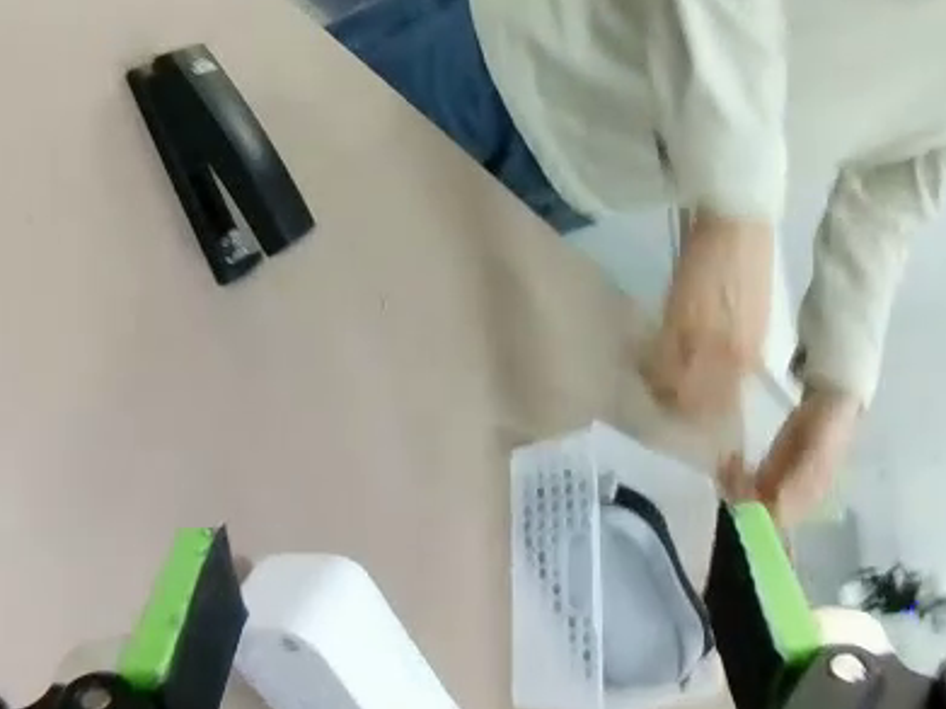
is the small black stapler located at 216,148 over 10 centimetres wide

no

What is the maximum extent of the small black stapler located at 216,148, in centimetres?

11 centimetres.

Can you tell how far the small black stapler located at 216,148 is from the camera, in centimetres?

Looks like 41 centimetres.

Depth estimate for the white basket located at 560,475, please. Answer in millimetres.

It's 624 millimetres away.

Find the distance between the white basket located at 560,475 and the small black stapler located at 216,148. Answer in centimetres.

Roughly 35 centimetres.

